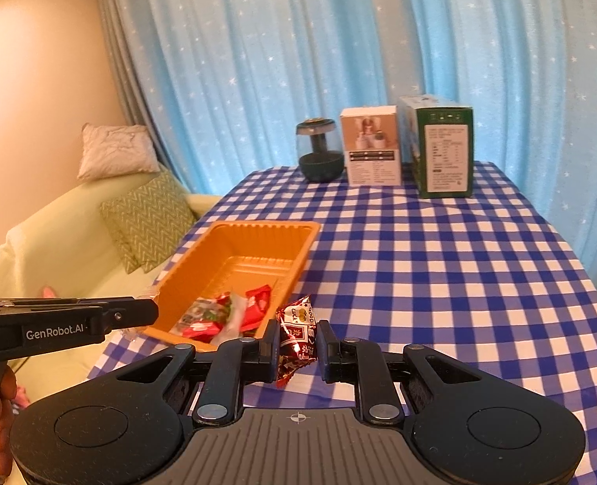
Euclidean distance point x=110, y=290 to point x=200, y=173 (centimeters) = 77.2
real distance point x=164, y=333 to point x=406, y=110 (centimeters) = 66.8
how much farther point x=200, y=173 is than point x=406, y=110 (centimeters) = 89.7
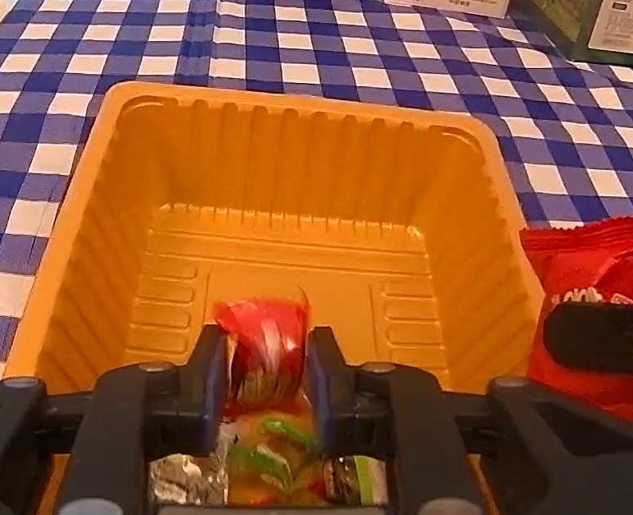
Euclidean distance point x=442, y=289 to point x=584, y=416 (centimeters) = 24.3
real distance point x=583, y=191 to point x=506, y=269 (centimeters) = 17.8
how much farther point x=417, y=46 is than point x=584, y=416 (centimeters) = 43.0
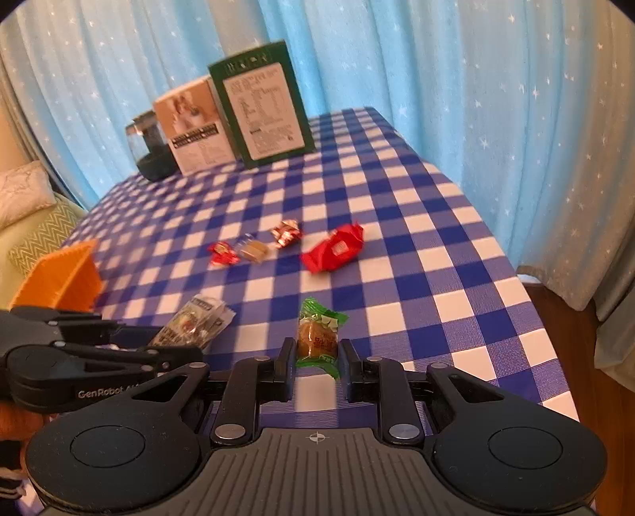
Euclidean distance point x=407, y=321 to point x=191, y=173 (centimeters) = 55.1
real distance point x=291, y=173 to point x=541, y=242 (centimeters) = 96.1
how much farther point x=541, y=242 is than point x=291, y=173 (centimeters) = 42.8
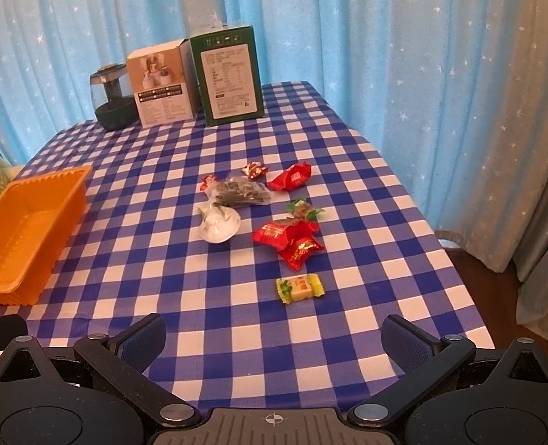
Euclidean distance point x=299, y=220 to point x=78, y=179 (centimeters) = 38.9
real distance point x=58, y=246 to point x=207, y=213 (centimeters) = 23.8
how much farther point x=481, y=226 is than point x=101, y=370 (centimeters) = 111.2
